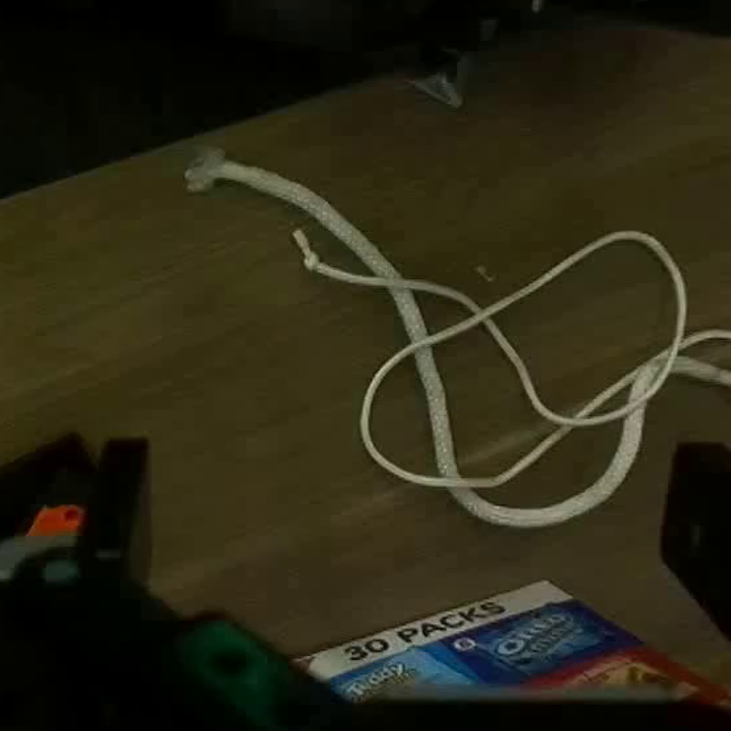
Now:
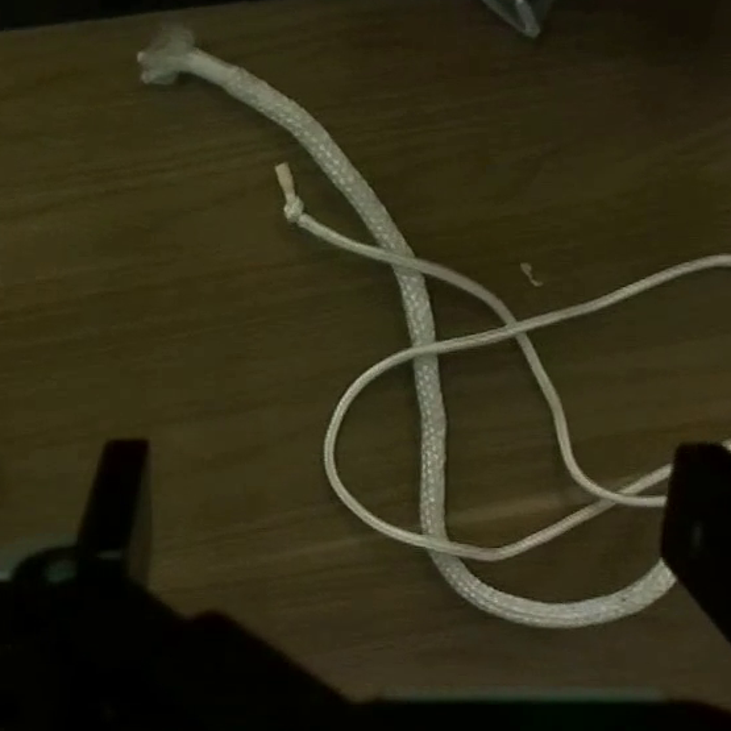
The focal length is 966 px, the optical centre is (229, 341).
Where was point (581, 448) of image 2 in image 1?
[542, 391]
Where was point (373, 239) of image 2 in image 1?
[370, 271]
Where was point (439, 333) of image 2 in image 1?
[429, 330]
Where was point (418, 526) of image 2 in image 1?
[438, 472]
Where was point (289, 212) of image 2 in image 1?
[308, 264]
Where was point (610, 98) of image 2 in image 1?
[517, 137]
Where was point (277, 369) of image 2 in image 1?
[318, 378]
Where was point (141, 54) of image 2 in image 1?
[187, 172]
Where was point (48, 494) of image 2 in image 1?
[169, 504]
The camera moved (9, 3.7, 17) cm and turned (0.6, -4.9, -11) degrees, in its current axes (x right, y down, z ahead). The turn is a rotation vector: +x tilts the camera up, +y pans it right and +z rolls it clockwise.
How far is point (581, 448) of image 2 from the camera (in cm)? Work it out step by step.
In image 1: (542, 391)
Lens distortion: small
With the camera's turn undone = (542, 391) rotated by (-0.6, 4.9, 11) degrees = (619, 472)
Parallax in x = 619 - 581 = 38 px
Pixels from centre = 619 - 229 = 390 px
Depth = (focal length * move right - pixels from centre * move ahead) / parallax = (966 * 9 - 390 * 17) / 38 = (8694 - 6630) / 38 = 2064 / 38 = 54.3 cm
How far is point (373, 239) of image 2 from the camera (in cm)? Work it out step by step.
In image 1: (370, 271)
Lens distortion: small
With the camera's turn undone = (370, 271) rotated by (-0.6, 4.9, 11) degrees = (465, 317)
Parallax in x = 465 - 373 = 92 px
Pixels from centre = 465 - 229 = 236 px
Depth = (focal length * move right - pixels from centre * move ahead) / parallax = (966 * 9 - 236 * 17) / 92 = (8694 - 4012) / 92 = 4682 / 92 = 50.9 cm
